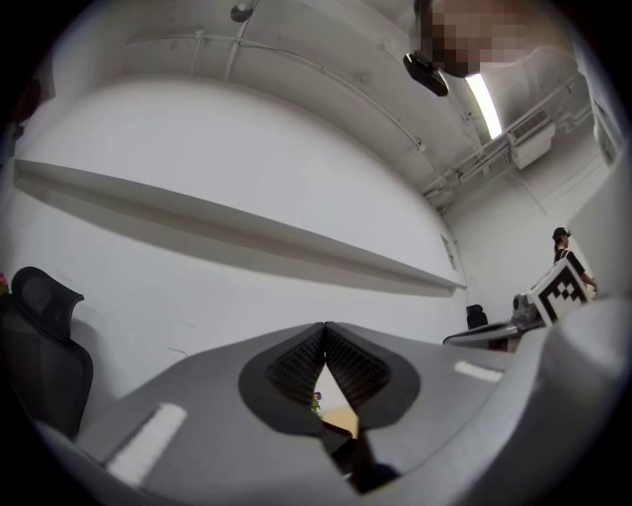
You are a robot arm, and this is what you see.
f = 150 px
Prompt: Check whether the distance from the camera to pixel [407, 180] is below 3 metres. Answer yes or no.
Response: Yes.

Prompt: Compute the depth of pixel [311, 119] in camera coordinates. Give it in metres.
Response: 1.20 metres.

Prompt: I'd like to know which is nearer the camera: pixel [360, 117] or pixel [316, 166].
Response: Pixel [316, 166], it seems.

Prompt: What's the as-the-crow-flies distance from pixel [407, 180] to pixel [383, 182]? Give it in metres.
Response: approx 1.14 metres

